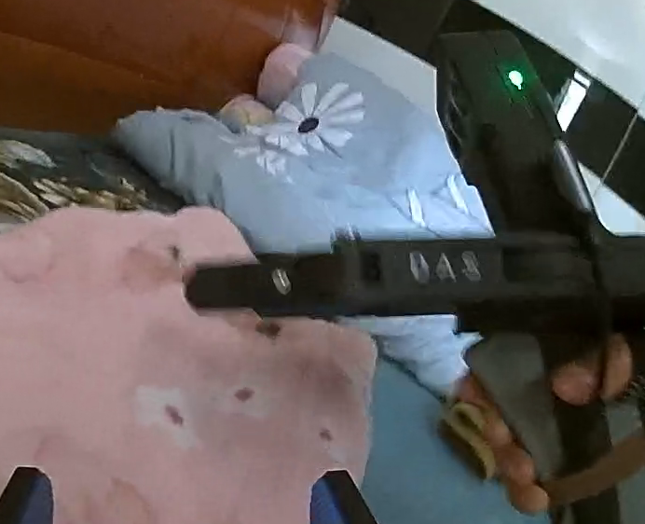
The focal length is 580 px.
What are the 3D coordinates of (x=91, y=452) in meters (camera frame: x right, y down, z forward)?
(-0.070, 0.059, 0.160)

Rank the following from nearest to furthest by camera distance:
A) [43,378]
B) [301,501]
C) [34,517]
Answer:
[34,517] → [43,378] → [301,501]

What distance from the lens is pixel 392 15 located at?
1.811 meters

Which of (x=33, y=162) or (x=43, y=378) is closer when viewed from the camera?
(x=43, y=378)

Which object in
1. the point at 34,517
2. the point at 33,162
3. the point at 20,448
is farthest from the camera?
the point at 33,162

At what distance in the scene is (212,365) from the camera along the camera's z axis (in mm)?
246

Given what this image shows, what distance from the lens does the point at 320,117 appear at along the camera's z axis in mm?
1109

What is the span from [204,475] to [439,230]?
0.836 meters

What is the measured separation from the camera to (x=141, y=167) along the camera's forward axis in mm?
750

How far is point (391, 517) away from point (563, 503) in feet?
0.692

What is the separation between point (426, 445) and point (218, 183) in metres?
0.404

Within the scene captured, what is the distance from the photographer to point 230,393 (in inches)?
9.33

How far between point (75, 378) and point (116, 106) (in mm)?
749

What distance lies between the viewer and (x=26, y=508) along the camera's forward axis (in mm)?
87

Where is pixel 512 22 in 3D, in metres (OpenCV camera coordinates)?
(0.670, -0.790, 1.734)

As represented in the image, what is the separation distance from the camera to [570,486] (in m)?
0.177

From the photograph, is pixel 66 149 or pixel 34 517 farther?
pixel 66 149

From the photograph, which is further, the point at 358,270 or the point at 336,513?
the point at 358,270

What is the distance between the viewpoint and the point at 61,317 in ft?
0.674

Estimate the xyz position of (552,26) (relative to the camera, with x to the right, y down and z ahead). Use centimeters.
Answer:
(80.6, -78.1, 170.4)

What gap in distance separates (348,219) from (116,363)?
0.703m

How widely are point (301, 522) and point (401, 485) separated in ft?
0.802

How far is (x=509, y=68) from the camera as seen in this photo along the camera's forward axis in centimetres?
18.7
